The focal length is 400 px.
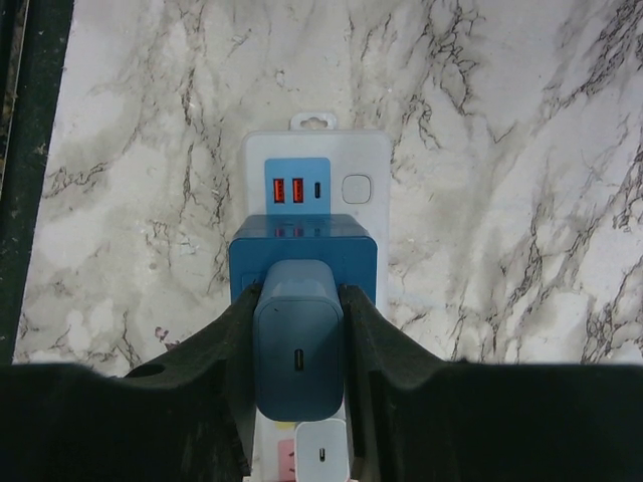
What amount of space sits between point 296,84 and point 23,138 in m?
0.16

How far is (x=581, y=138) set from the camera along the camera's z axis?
9.66 inches

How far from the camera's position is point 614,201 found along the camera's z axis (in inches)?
10.10

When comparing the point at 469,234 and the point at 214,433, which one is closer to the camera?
the point at 214,433

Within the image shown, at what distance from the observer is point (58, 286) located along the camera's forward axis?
23.8cm

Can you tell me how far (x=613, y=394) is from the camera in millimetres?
32

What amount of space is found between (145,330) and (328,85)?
188mm

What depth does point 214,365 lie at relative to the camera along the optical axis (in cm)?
7.8

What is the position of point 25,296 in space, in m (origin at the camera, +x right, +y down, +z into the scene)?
(-0.183, 0.032, 0.238)

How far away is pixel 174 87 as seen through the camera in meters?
0.22

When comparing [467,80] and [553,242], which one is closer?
[467,80]

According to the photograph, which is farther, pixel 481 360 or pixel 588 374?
pixel 481 360

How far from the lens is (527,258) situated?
0.853ft

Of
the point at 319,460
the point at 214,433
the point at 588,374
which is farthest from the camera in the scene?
the point at 319,460

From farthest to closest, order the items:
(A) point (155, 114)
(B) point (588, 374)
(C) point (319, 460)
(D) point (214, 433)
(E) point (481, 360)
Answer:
(E) point (481, 360), (A) point (155, 114), (C) point (319, 460), (D) point (214, 433), (B) point (588, 374)

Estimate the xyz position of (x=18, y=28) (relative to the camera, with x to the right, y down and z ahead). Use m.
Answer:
(-0.165, -0.116, 0.210)

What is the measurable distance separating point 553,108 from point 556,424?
0.26 metres

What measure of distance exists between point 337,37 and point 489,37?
0.09m

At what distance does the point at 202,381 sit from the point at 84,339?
225 mm

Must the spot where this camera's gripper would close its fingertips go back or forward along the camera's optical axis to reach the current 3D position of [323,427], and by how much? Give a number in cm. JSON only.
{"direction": "forward", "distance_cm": 4.5}

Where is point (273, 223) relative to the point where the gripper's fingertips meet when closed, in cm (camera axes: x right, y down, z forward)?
(-1.8, -2.9, 3.4)

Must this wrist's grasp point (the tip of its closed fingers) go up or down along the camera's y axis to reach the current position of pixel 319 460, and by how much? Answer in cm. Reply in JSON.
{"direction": "down", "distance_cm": 9.1}

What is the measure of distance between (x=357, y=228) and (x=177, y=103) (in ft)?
0.43

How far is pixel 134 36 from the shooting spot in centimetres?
21.3

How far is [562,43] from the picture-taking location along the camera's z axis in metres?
0.23

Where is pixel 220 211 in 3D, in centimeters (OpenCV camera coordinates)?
(-6.3, -1.9, 23.7)

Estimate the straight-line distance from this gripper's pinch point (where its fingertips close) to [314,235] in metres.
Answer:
0.02
